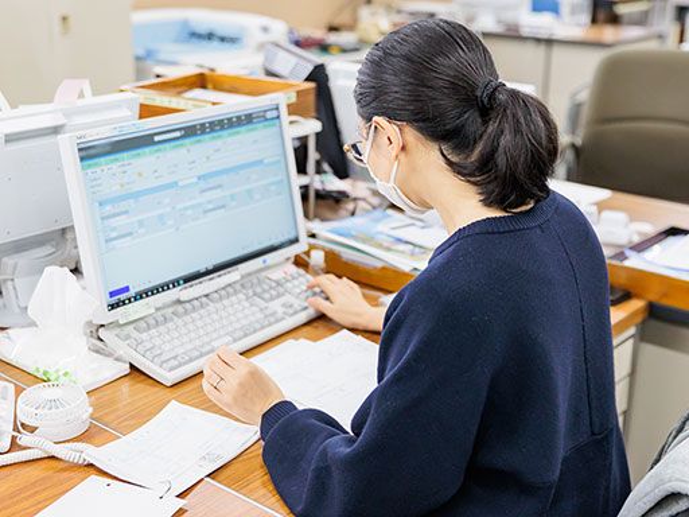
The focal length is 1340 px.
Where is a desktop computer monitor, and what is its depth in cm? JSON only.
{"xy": [182, 202], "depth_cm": 215.3}
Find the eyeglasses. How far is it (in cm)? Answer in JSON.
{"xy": [359, 147], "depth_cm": 190.3}
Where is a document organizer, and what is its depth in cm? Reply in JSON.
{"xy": [221, 84], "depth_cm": 273.2}
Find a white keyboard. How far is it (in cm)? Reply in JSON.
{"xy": [213, 323], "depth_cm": 216.1}
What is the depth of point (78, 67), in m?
3.42
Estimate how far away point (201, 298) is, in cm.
220.7
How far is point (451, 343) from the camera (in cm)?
164.3
